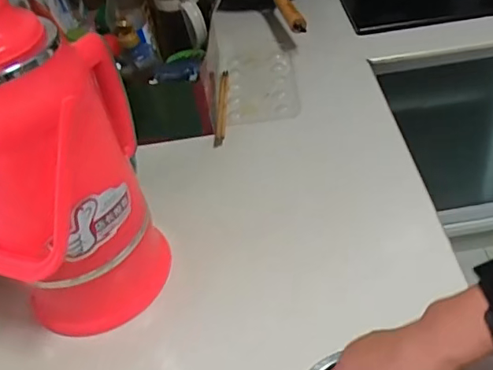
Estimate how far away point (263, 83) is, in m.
0.933
